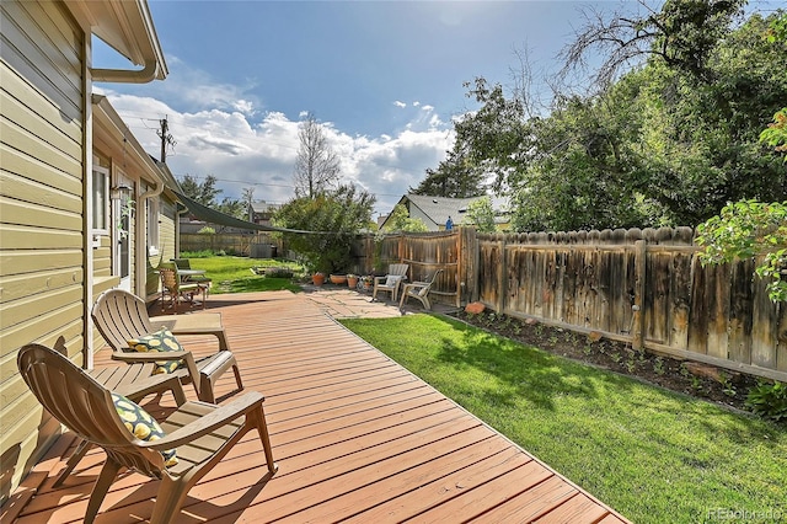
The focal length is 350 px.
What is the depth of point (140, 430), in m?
1.604
